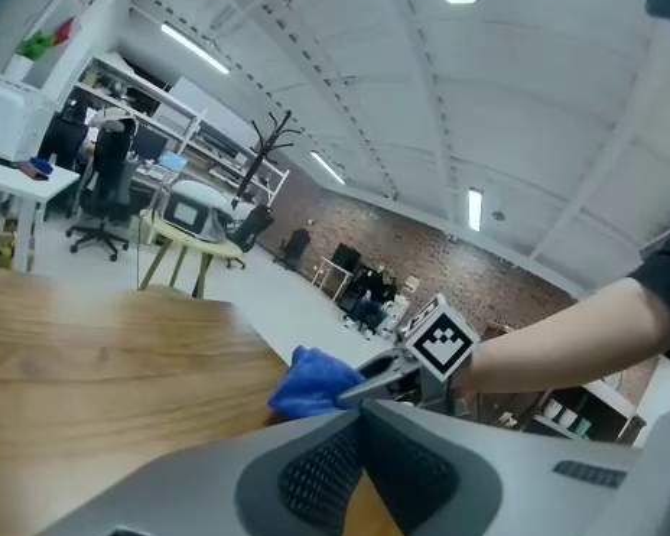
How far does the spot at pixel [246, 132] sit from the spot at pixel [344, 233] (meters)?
Straight line: 3.13 m.
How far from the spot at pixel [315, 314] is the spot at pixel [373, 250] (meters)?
Close to 2.11 m.
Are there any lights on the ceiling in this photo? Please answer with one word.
Yes
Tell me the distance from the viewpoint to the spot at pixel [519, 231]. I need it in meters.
Depth: 3.03 m.
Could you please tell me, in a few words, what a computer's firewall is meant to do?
Block unwanted network traffic
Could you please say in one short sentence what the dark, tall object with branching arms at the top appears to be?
It appears to be a coat rack.
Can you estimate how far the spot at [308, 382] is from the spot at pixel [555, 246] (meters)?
Best guess: 4.33 m.
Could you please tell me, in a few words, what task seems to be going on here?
Wiping or handling a cloth at a table
